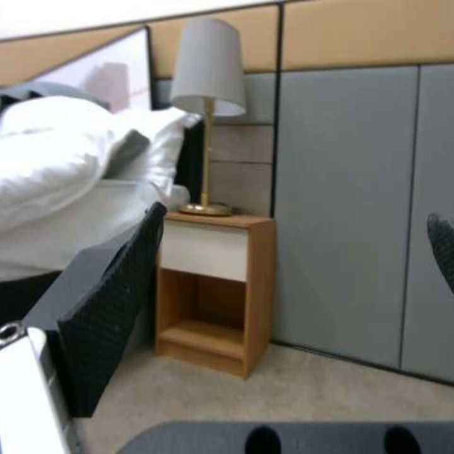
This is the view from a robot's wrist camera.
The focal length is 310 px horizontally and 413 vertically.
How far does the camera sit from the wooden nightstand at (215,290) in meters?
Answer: 1.44 m
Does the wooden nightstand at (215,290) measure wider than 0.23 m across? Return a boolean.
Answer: True
